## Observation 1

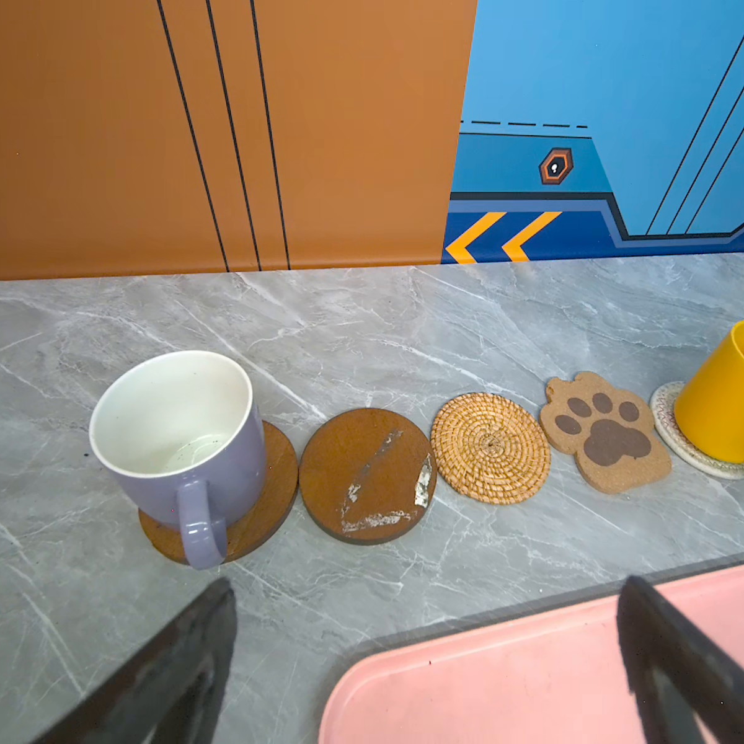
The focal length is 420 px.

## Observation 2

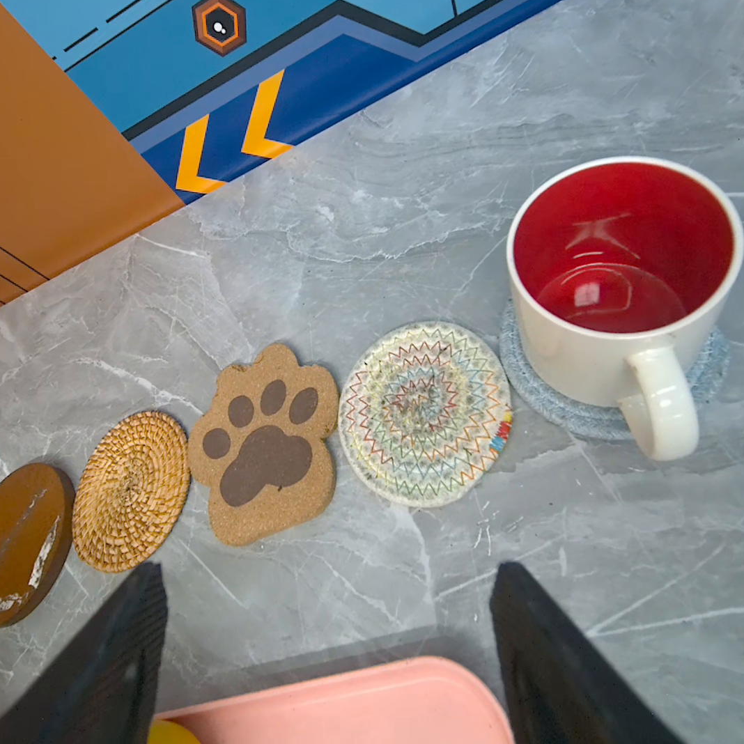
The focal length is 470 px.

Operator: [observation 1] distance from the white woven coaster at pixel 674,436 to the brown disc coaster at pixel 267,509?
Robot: 14.2 in
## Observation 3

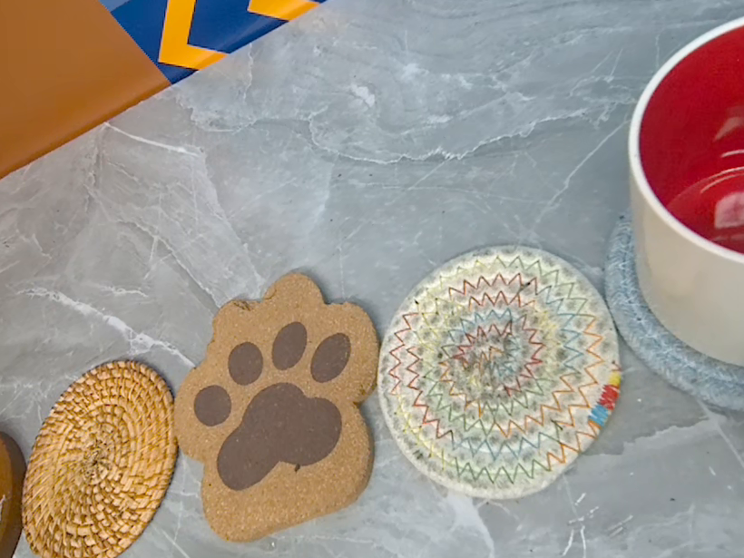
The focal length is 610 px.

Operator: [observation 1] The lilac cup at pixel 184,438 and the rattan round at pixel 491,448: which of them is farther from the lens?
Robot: the rattan round
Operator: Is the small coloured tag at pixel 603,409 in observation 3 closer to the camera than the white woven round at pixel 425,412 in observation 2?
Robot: yep
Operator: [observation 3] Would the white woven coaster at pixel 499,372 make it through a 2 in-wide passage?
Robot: nope
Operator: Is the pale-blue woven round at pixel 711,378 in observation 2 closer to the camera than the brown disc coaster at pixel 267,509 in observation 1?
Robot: yep
